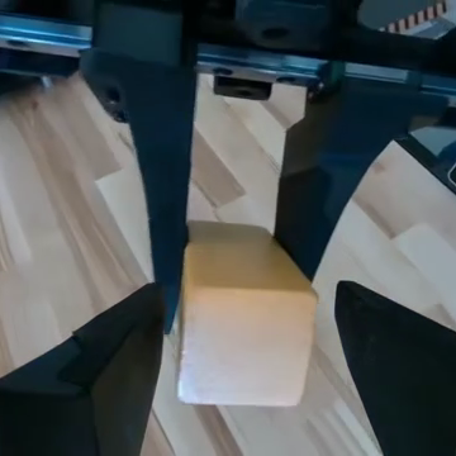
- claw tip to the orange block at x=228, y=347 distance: 0.6 inches
